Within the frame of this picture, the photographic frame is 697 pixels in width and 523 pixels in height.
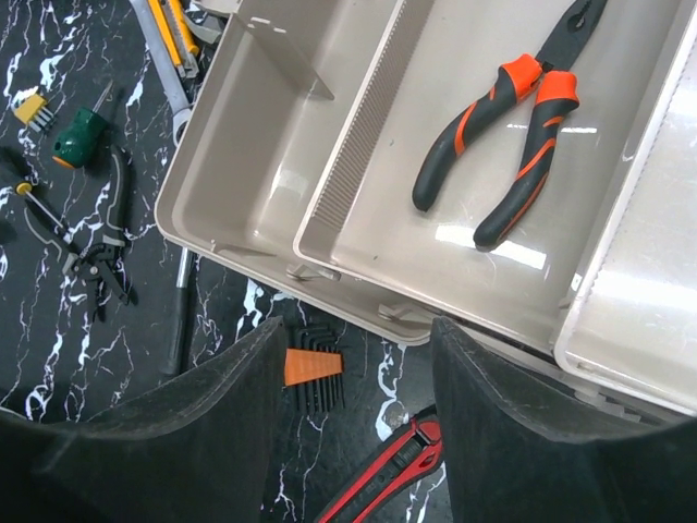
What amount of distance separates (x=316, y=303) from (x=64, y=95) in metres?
0.42

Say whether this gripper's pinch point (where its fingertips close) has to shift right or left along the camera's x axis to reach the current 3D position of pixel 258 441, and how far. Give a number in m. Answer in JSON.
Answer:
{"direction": "left", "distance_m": 0.019}

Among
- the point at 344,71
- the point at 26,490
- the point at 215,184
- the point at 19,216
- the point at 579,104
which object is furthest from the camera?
the point at 19,216

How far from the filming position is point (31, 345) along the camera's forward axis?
486mm

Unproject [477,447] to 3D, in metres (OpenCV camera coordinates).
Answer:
(0.026, 0.038, 0.094)

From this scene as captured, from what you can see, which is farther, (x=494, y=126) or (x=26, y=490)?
(x=494, y=126)

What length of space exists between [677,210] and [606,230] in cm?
5.5

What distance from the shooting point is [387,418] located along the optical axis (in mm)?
377

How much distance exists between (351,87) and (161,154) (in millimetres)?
200

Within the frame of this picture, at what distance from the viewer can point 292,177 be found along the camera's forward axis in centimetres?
42.3

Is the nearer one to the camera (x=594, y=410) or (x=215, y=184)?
(x=594, y=410)

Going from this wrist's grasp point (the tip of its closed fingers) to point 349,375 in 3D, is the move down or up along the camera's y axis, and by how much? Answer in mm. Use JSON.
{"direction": "down", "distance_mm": 75}

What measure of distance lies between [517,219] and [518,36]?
0.10m

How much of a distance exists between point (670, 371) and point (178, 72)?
475 millimetres

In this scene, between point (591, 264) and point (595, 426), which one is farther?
point (591, 264)

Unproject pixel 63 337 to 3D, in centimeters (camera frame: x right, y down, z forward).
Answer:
(-28.4, 7.6, 47.6)

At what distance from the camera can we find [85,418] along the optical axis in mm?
456

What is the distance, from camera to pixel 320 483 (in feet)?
1.26

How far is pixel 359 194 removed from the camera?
0.27m

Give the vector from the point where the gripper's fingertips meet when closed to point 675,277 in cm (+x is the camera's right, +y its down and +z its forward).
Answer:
(12.1, -1.3, 1.6)

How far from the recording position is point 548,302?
0.23 meters

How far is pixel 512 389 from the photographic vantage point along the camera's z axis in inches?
3.37

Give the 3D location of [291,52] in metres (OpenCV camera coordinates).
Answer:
(-0.042, -0.155, 0.354)

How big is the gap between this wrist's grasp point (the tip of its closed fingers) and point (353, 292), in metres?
0.16

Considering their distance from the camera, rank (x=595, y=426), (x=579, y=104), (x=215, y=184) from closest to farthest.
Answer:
1. (x=595, y=426)
2. (x=579, y=104)
3. (x=215, y=184)

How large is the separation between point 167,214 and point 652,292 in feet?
0.96

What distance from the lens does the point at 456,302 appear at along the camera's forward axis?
0.809 ft
